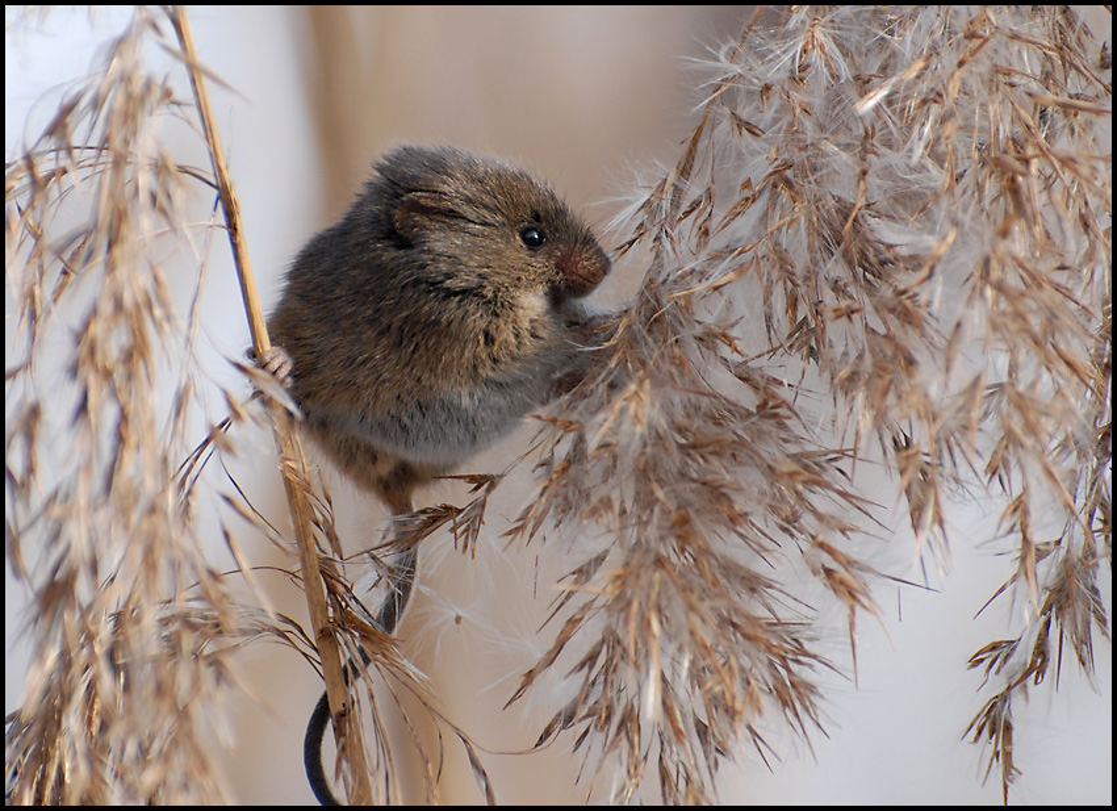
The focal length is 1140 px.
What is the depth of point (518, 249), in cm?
13.8
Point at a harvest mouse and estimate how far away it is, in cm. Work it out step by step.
Location: (431, 330)
Endpoints: (310, 782), (494, 162)
Size in the image = √((494 − 310)² + (782 − 162)²) = 647 px
Actual size ≈ 7.6 cm
Depth = focal length × actual size ÷ size in the image = 1140 × 7.6 ÷ 647 = 13.4 cm
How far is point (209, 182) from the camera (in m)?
0.109
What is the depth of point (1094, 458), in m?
0.120
